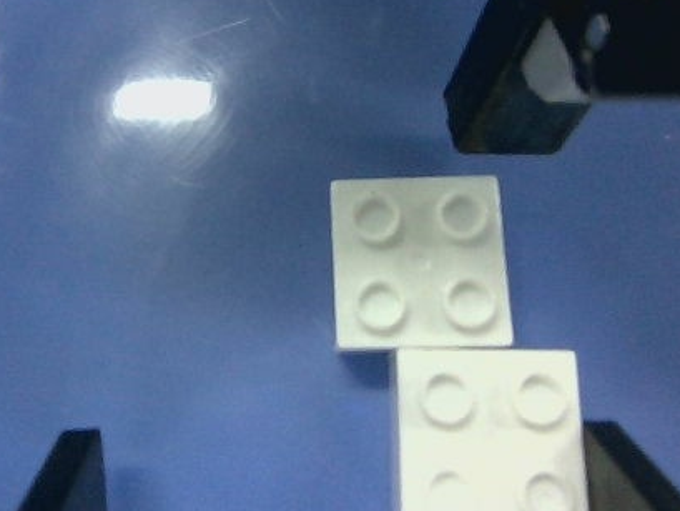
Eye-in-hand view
up or down in the cam view to aim at the block seen at (418,248) Answer: Up
Left or right of the gripper: the block seen at (418,248)? Answer: Right
